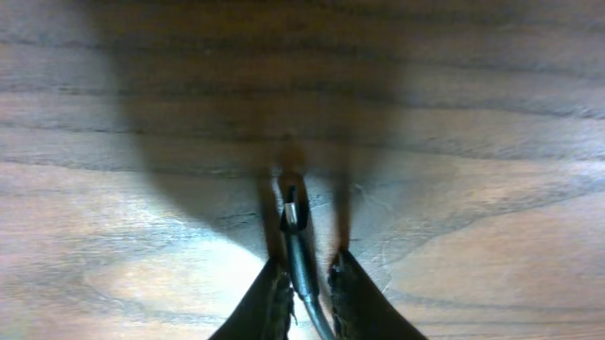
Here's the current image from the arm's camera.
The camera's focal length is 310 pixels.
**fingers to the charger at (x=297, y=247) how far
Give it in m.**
I estimate 0.013 m.

